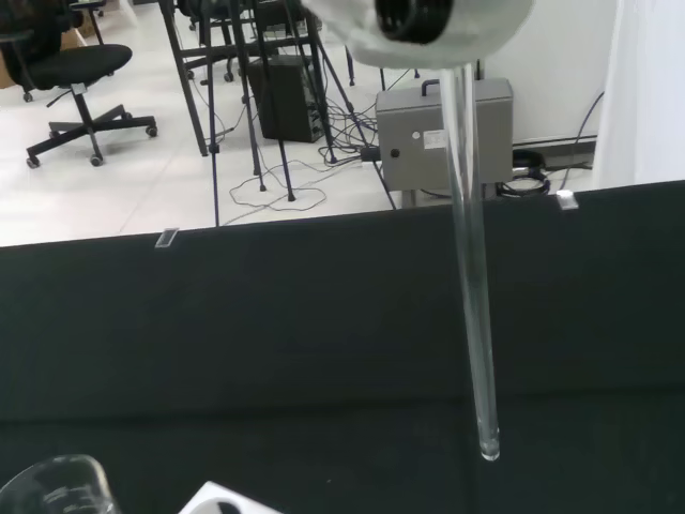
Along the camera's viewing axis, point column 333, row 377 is 1.9 feet out.
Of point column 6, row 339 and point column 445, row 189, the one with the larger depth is point column 445, row 189.
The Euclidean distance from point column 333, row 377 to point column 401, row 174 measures 5.8 feet.
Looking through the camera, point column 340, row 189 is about 8.6 feet away.
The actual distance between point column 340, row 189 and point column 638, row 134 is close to 4.2 feet.
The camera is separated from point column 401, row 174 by 7.5 feet.
